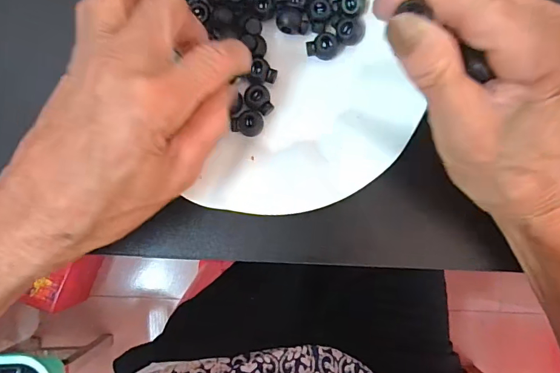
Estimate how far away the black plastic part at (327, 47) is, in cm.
25.5
